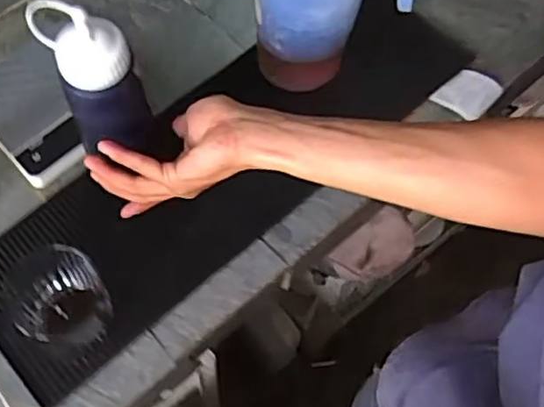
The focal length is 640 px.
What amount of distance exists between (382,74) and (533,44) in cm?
16.1

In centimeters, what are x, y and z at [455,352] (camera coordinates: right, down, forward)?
(13.7, 11.5, 53.4)

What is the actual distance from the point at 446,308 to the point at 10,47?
111.3 centimetres

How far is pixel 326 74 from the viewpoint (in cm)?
72.4

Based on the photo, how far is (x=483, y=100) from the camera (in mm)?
757

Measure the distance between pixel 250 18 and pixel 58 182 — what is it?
309 mm

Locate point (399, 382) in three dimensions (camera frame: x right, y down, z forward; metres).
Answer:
(0.105, 0.154, 0.584)

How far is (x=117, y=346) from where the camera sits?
603 mm

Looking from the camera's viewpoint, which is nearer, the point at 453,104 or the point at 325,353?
the point at 453,104

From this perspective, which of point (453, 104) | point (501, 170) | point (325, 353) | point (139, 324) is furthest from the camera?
point (325, 353)

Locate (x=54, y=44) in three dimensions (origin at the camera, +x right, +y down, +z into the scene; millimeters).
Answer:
(-183, -134, 519)

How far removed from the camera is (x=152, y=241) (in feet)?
2.103

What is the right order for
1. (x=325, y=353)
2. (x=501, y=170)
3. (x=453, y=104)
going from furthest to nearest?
(x=325, y=353), (x=453, y=104), (x=501, y=170)

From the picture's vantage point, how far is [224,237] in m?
0.659

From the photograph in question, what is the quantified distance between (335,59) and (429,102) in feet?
0.379

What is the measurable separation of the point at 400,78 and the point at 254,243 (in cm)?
29.2

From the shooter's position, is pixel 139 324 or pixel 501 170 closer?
pixel 501 170

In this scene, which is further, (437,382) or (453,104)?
(453,104)

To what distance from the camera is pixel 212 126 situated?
55.0 cm

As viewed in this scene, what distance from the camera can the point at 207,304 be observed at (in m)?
0.630

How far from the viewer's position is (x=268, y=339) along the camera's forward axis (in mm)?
1425

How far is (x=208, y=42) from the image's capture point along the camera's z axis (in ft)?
2.549

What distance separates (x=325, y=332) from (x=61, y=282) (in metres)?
0.937
